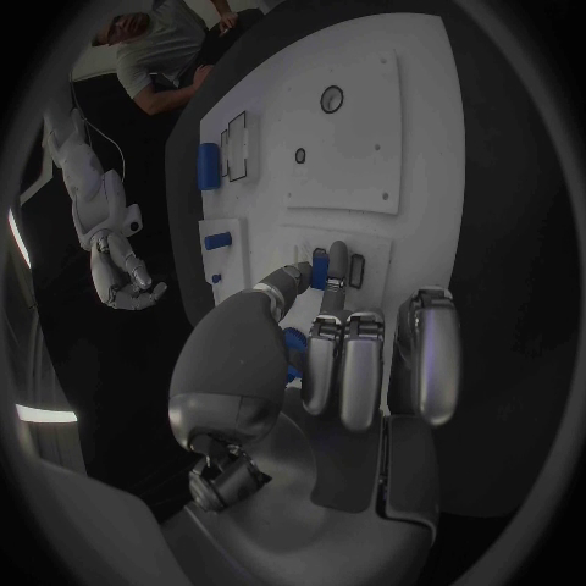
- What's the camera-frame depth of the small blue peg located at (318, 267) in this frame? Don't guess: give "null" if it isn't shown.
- 14.1cm
